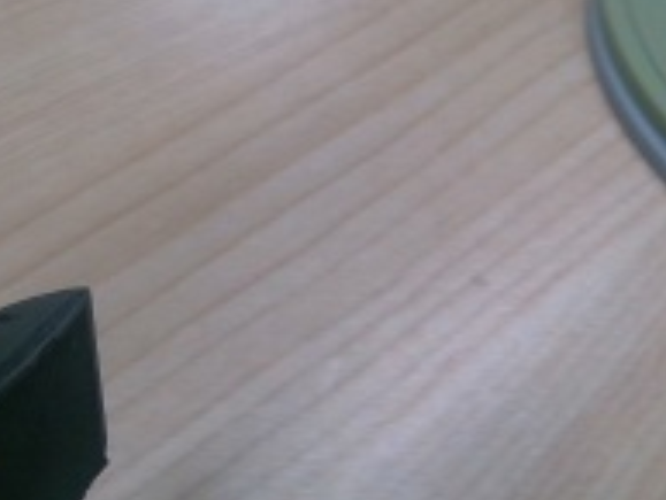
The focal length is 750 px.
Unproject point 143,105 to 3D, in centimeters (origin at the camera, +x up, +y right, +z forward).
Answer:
(3.2, -4.1, 16.6)

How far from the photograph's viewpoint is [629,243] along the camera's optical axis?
0.145 meters

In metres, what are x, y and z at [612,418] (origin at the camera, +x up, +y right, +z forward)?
(-0.029, 0.048, 0.126)

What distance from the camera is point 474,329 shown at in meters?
0.135

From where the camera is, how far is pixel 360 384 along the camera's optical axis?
0.130 meters

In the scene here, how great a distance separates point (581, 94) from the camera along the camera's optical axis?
0.548ft

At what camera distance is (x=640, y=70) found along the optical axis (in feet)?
0.514

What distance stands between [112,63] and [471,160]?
0.276 feet

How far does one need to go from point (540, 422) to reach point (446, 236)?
4.0cm

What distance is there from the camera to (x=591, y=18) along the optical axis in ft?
0.582

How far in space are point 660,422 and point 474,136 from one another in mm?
69

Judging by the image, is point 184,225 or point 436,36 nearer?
point 184,225

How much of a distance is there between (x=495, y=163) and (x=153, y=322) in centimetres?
7.6

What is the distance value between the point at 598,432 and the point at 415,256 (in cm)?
4.6

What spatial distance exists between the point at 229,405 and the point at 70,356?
0.049m

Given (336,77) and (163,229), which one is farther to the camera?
(336,77)

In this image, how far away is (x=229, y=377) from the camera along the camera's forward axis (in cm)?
13.1

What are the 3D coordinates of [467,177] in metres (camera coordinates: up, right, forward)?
(0.015, 0.028, 0.154)

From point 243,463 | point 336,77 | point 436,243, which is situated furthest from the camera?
point 336,77

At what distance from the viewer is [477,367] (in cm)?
13.1

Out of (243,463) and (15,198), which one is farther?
(15,198)

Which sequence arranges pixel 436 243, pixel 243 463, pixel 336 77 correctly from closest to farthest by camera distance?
pixel 243 463 → pixel 436 243 → pixel 336 77

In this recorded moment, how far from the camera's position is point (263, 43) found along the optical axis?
177 mm
